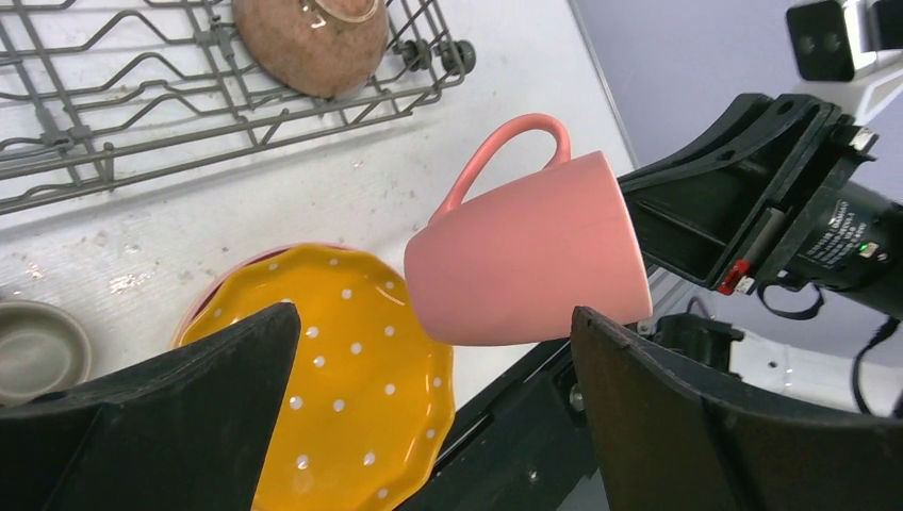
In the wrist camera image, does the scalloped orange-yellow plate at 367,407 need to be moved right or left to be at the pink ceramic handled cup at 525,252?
Right.
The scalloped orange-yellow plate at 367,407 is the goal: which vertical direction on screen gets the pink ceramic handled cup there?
Down.
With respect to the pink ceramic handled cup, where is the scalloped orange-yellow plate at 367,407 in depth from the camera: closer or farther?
Farther.
